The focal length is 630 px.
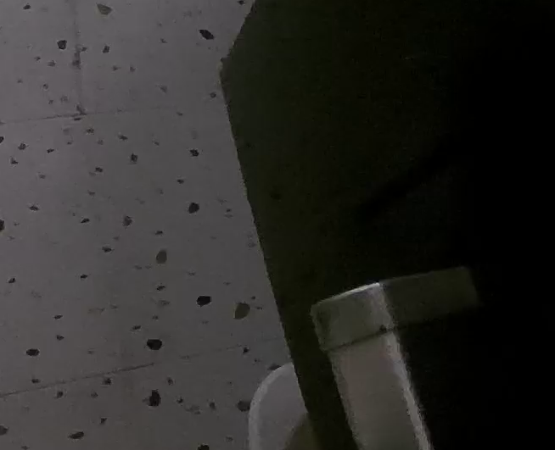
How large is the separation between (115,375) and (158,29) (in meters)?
0.455

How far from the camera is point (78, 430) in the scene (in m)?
0.592

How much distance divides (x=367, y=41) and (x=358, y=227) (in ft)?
0.178

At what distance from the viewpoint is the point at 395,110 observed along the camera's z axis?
16.5 cm

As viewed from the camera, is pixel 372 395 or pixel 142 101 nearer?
pixel 372 395

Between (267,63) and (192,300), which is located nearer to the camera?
(267,63)

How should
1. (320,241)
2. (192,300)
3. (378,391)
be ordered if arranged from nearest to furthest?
(378,391)
(320,241)
(192,300)

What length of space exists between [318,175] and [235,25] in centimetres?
71.0

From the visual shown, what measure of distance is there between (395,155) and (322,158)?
0.130 feet

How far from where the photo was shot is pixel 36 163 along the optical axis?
2.263 ft

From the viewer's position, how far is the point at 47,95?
0.728m

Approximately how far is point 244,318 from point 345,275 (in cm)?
52.0

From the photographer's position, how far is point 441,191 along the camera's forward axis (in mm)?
149

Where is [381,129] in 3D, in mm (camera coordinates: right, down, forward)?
(28, -27, 171)

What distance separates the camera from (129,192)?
0.714 metres

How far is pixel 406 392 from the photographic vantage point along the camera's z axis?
12.3 cm

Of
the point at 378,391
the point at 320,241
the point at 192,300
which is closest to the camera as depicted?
the point at 378,391

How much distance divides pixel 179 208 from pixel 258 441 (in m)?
0.307

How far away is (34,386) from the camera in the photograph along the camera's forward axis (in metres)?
0.595

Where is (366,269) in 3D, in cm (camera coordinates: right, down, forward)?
(2.5, 1.3, 18.0)

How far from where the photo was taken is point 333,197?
196 mm

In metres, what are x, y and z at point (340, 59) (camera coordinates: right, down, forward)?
(0.018, -0.051, 0.188)

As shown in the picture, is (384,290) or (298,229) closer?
(384,290)
